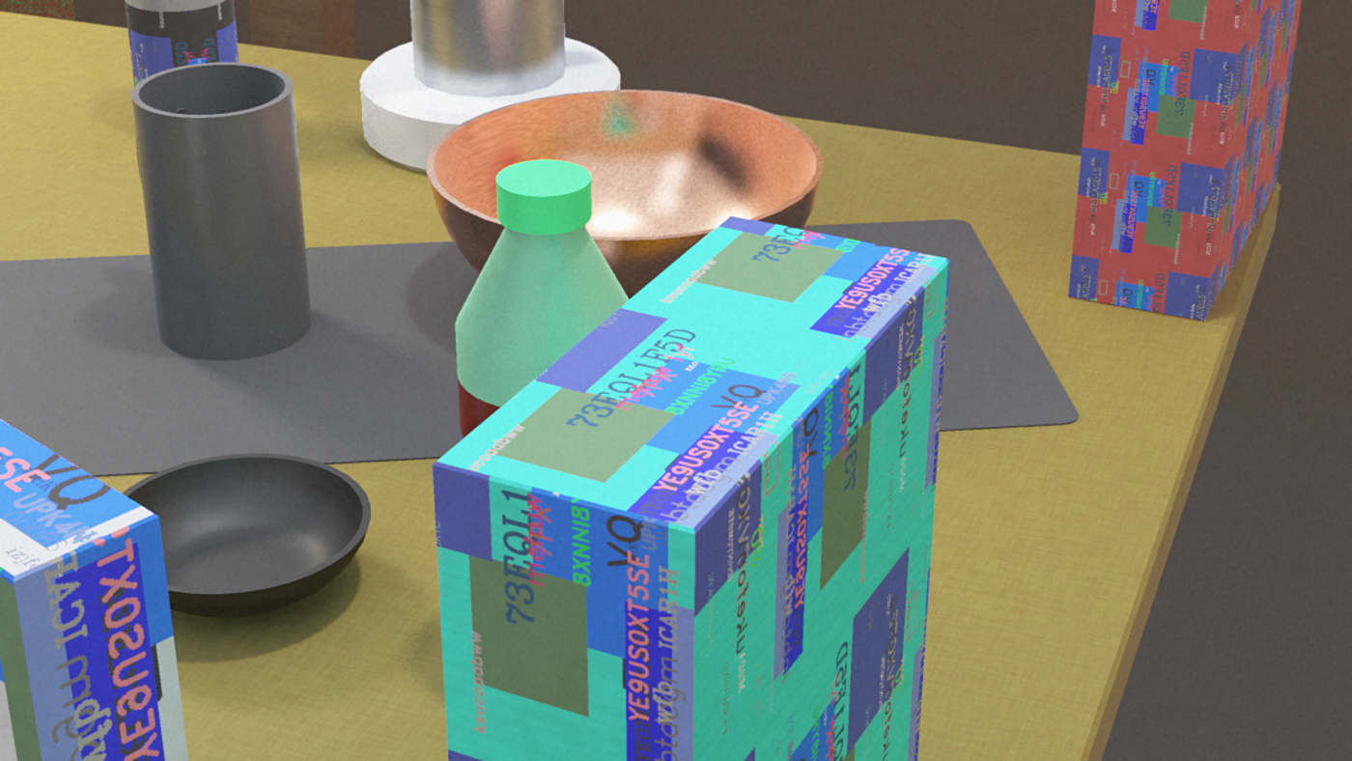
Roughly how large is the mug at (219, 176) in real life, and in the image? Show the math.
Actual size: about 12.9 cm
Edges: (209, 62), (236, 360)
Size in pixels = sqrt((236 - 209)^2 + (360 - 62)^2) = 299 px
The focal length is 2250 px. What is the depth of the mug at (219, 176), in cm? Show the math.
Distance from the camera = focal length * actual size / size in pixels = 2250 * 12.9 / 299 = 97.1 cm
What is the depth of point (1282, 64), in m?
1.077
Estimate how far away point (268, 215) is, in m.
0.942
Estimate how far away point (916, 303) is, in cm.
58.1
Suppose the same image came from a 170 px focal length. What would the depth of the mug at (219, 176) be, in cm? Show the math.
Distance from the camera = focal length * actual size / size in pixels = 170 * 12.9 / 299 = 7.3 cm
